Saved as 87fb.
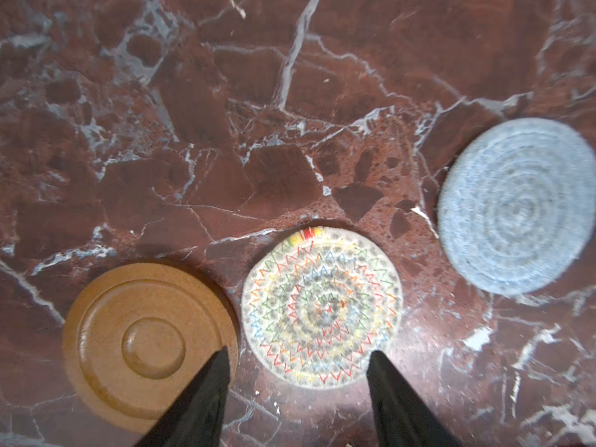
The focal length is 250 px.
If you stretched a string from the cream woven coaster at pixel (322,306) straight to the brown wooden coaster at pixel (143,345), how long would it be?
11.9 cm
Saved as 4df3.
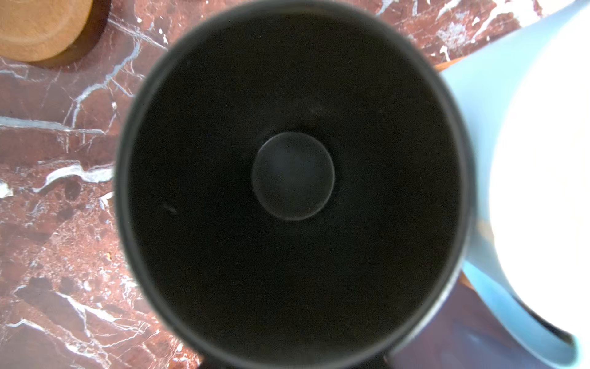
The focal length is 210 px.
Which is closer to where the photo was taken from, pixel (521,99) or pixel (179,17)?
pixel (521,99)
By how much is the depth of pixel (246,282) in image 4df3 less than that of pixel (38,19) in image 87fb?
6.7 cm
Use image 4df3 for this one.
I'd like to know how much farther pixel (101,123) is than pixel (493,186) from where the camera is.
10.8 cm
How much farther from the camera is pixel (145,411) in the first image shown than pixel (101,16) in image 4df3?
2.8 cm
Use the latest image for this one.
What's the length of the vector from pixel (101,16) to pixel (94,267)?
18.1 cm
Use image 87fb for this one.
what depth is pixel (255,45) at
14.9 cm
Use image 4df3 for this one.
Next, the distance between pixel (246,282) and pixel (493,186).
7.7 cm
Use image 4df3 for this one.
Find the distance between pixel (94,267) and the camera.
17.7 cm
